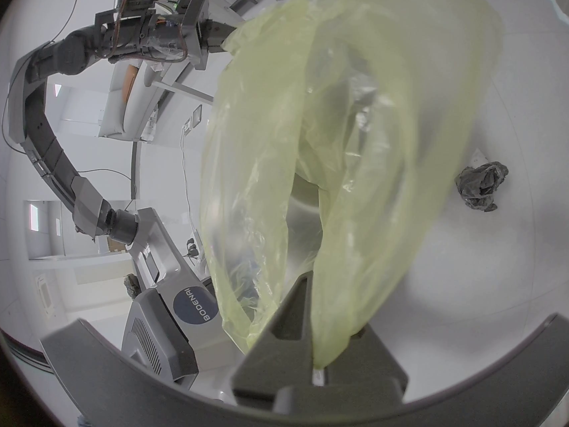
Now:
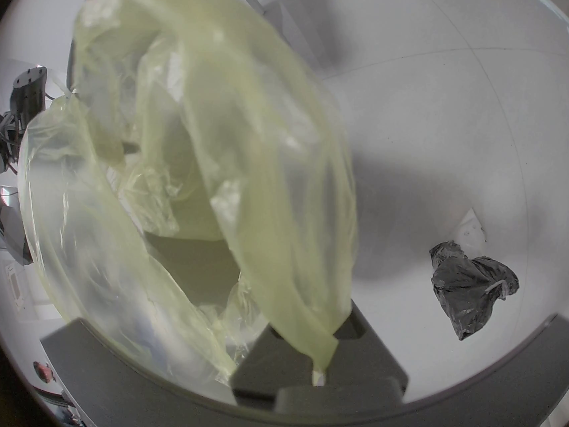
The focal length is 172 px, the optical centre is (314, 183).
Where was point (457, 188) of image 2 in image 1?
[465, 135]
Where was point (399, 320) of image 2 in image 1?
[441, 237]
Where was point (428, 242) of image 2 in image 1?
[452, 173]
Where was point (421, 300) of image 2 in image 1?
[454, 218]
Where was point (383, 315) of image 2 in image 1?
[429, 234]
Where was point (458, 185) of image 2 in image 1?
[466, 133]
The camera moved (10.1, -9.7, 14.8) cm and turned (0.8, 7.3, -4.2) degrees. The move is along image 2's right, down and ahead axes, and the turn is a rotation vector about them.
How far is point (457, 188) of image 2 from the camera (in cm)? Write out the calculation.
Match in image 1: (465, 135)
Lens distortion: too large to triangulate
Estimated depth: about 24.3 cm
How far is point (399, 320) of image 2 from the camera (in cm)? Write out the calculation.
Match in image 1: (441, 237)
Lens distortion: too large to triangulate
Estimated depth: about 25.7 cm
